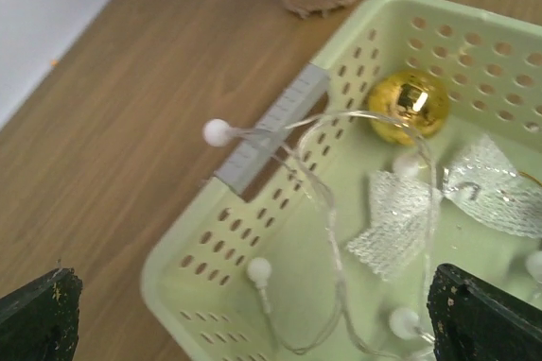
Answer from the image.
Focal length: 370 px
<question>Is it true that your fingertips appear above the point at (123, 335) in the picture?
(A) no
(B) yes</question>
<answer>B</answer>
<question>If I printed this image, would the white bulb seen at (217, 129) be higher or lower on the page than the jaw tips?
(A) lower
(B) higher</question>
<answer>B</answer>
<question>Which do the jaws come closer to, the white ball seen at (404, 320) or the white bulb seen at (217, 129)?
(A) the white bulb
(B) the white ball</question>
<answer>A</answer>
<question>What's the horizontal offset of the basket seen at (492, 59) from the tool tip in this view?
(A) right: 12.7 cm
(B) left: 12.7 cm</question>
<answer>A</answer>
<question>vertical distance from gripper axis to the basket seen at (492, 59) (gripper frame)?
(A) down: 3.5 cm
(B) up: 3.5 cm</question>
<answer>B</answer>
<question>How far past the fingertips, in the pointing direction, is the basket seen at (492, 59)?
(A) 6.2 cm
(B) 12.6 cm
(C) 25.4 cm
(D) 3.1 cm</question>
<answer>B</answer>
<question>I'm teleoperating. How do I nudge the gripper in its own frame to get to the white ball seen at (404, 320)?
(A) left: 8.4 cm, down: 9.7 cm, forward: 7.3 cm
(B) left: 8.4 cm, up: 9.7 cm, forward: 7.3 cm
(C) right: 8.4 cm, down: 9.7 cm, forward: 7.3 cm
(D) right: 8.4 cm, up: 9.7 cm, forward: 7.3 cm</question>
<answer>C</answer>
